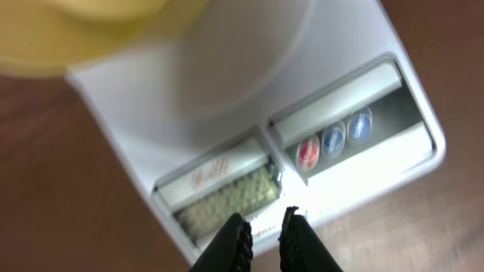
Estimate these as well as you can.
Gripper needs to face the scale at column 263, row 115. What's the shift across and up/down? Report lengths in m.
0.001 metres left, 0.014 metres up.
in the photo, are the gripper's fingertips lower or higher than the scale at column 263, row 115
Lower.
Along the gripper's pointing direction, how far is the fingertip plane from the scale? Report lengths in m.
0.063 metres.
